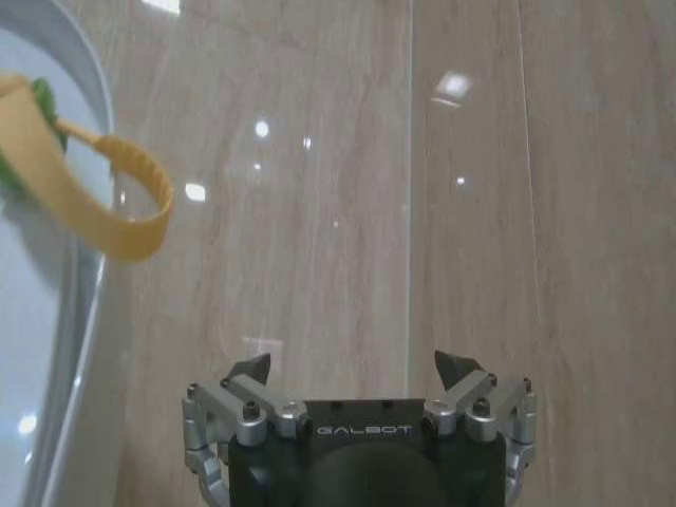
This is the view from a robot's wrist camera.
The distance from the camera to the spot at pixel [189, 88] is 23 inches.
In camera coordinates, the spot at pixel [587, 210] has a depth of 14 inches.
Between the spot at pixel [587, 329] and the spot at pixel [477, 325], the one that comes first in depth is the spot at pixel [587, 329].
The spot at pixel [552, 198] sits 15 inches from the camera.
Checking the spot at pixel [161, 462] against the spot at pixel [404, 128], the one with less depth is the spot at pixel [161, 462].
